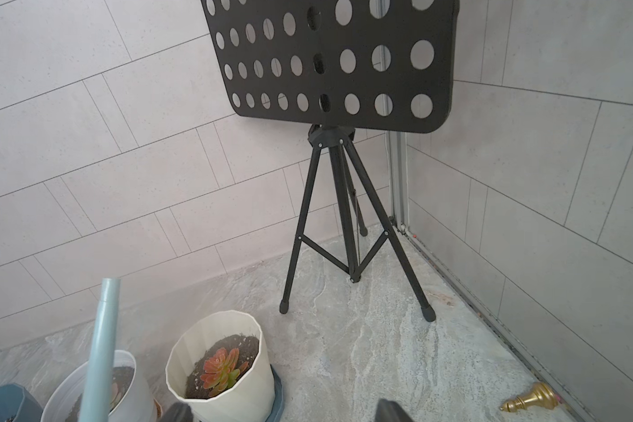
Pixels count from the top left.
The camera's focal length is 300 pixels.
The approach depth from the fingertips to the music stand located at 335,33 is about 0.33m.
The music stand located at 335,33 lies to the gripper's right.
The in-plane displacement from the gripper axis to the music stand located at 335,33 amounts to 0.06m right and 0.13m up.
